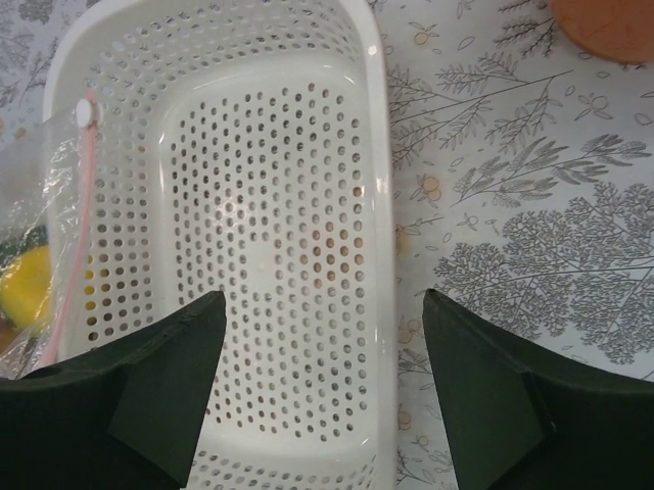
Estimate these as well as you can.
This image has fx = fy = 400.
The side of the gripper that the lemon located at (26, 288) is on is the left.
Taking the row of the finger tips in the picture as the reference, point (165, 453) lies below it.
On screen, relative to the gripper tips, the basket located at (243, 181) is higher.
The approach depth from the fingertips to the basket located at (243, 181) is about 16.1 centimeters.
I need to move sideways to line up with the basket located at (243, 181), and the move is 6.5 centimeters left.
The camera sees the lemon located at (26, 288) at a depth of 29.2 centimeters.
